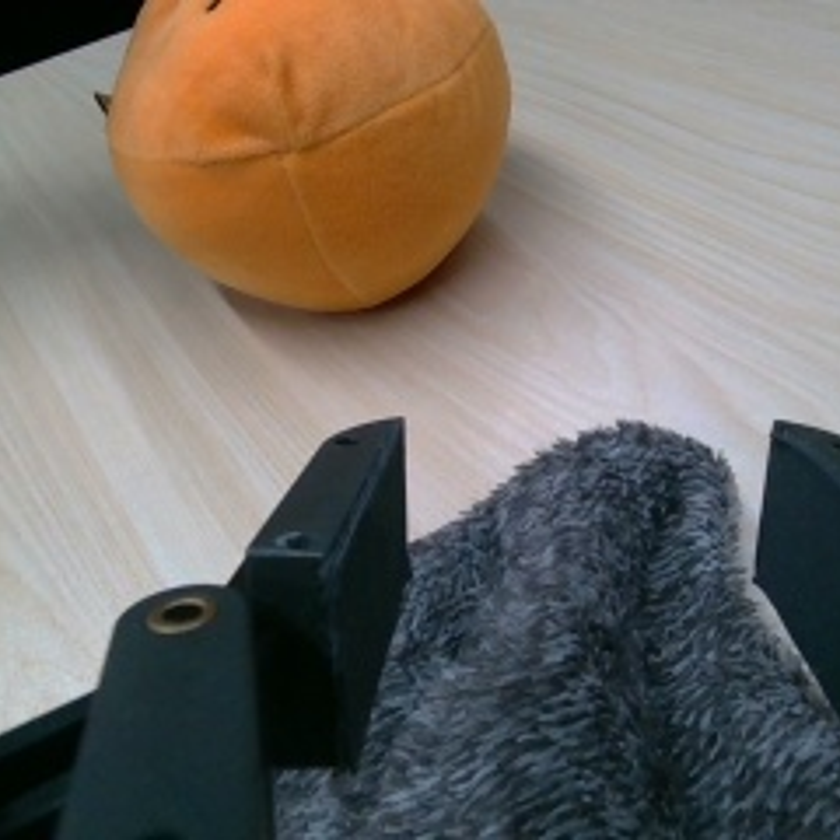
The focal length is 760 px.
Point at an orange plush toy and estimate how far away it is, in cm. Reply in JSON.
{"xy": [313, 113], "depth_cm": 19.8}
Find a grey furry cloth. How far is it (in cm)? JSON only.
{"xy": [600, 708], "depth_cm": 12.5}
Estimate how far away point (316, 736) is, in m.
0.073
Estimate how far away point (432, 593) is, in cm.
15.1
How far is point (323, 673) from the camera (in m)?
0.071
